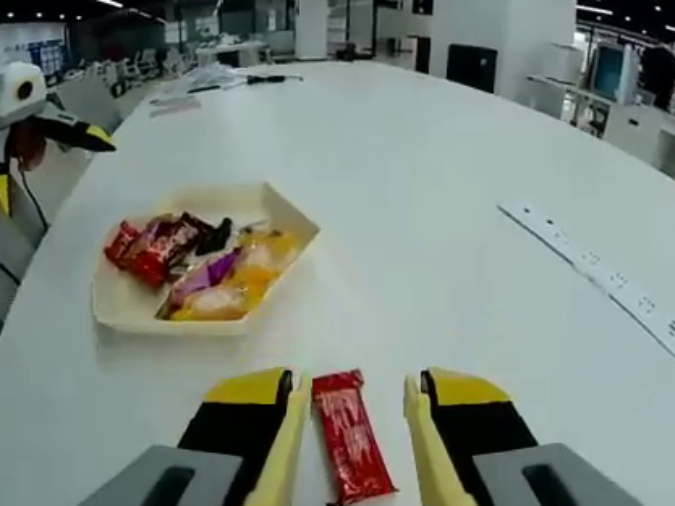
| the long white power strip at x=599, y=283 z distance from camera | 26.5 cm |
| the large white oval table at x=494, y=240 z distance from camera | 32.9 cm |
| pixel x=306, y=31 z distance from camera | 542.4 cm |
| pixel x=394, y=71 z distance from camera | 133.3 cm |
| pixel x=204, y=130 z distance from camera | 64.3 cm |
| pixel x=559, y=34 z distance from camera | 215.7 cm |
